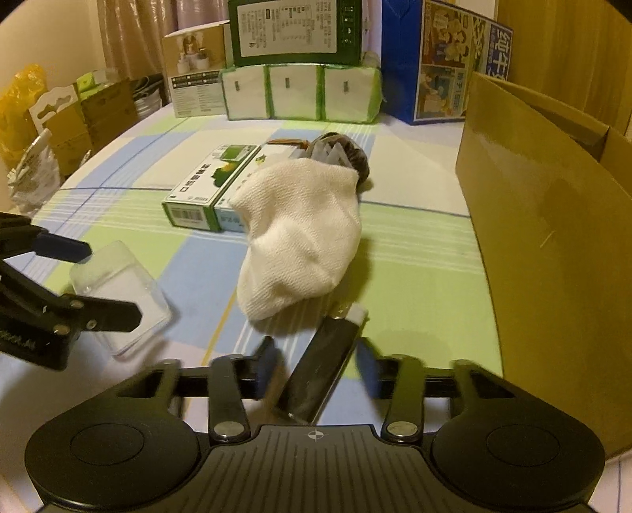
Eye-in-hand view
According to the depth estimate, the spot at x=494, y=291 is one hundred eighty-eight millimetres from the camera.
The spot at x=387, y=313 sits one hundred ninety millimetres from the camera.
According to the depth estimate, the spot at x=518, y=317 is one hundred forty-six millimetres from the camera.
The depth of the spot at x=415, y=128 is four hundred fourteen millimetres.
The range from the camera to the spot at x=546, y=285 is one hundred sixteen millimetres.
